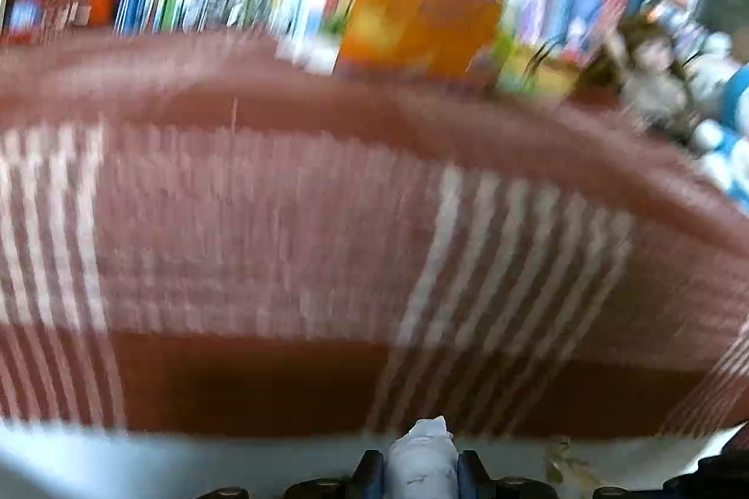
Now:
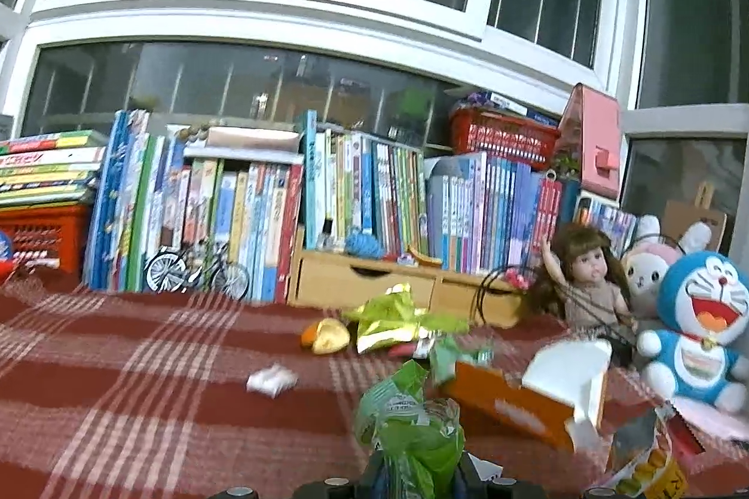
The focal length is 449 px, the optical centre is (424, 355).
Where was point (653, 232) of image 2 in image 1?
[722, 47]
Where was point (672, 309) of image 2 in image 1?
[734, 110]
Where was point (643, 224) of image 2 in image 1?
[713, 39]
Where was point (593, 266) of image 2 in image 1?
[657, 55]
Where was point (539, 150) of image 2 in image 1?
out of view
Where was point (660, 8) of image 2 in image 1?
out of view
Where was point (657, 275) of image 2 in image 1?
[721, 83]
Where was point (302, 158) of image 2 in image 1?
out of view
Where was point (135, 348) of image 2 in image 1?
[165, 45]
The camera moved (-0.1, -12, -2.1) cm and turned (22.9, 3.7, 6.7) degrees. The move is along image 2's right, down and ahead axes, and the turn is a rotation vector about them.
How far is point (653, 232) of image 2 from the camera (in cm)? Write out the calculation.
In image 1: (722, 47)
Lens distortion: too large to triangulate
Depth: about 77.8 cm
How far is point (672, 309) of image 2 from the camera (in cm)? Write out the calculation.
In image 1: (734, 110)
Lens distortion: too large to triangulate
Depth: about 59.7 cm
